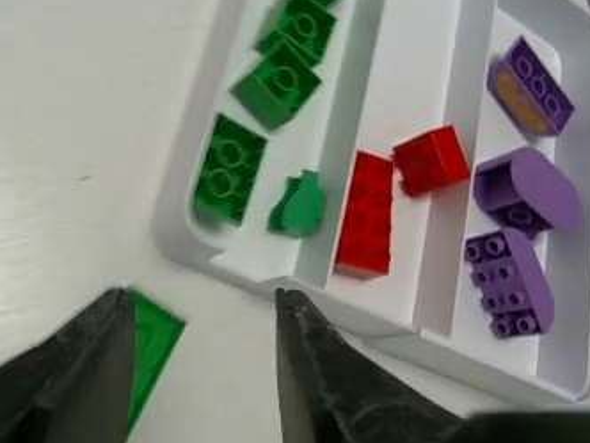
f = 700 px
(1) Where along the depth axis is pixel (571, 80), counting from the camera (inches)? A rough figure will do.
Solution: Roughly 20 in from the viewpoint.
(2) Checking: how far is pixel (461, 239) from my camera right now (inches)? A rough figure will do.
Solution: Depth: 15 in.
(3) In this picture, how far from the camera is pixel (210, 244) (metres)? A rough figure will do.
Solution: 0.30 m.
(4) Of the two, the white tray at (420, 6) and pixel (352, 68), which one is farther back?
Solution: The farther one is the white tray at (420, 6).
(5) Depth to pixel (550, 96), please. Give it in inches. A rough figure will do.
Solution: Somewhere near 19 in.
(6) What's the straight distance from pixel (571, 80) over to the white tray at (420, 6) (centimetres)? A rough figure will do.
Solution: Around 13 cm, point to point.
